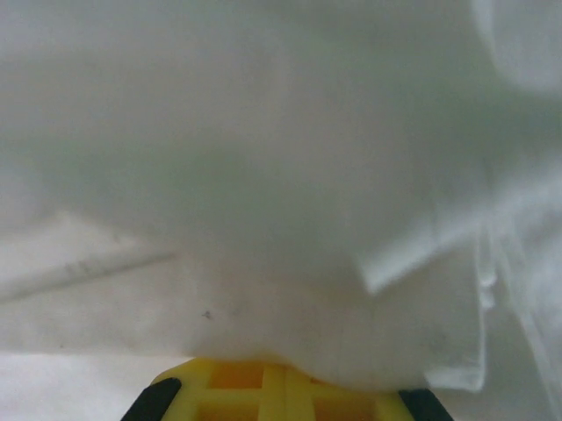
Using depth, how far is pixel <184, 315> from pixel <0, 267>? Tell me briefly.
I'd say 6.4 cm.
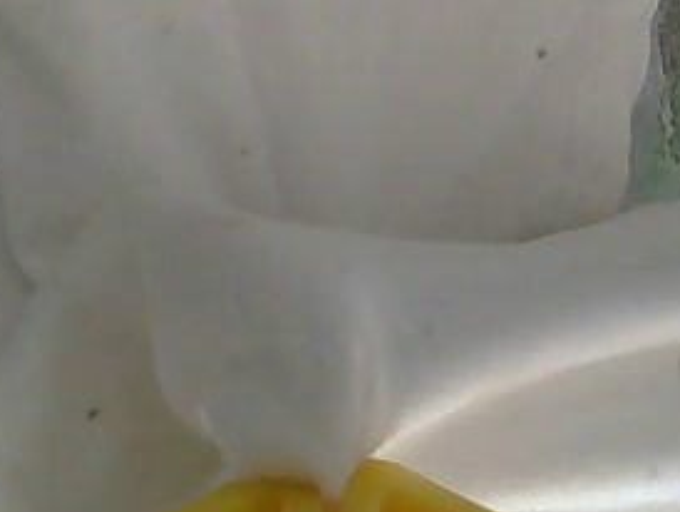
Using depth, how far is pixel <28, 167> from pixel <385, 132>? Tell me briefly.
I'd say 10.1 cm.
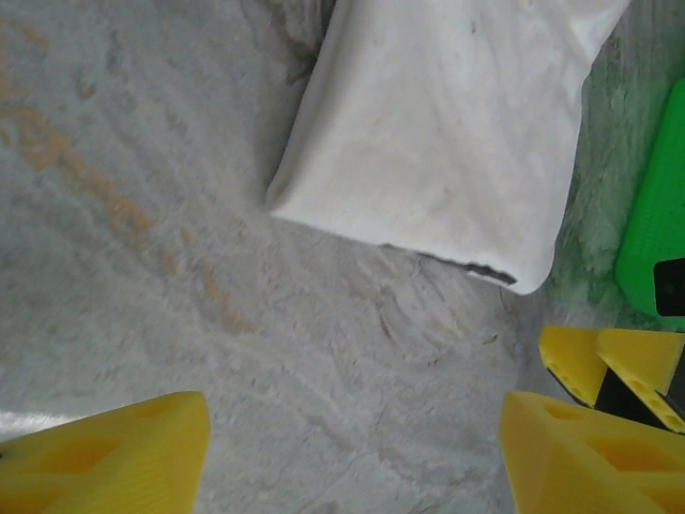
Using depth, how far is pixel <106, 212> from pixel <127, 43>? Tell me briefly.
I'd say 4.4 cm.
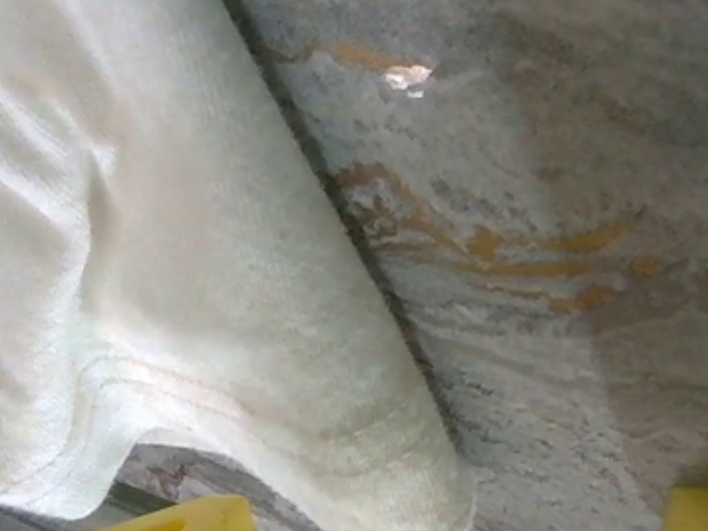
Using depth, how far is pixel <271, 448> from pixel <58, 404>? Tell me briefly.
I'd say 4.0 cm.
